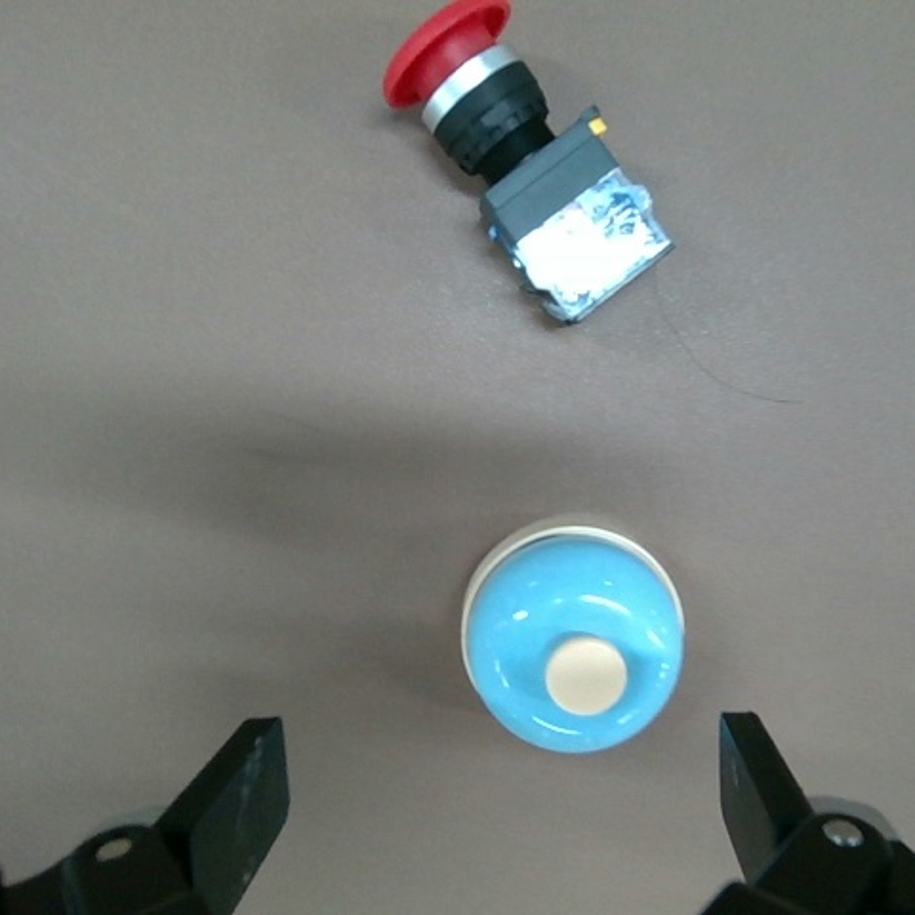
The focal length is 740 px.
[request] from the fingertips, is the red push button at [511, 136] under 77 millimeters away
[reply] no
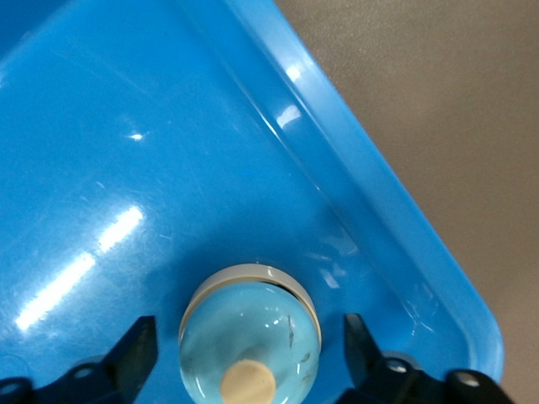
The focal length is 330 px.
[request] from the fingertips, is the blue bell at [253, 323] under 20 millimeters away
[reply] no
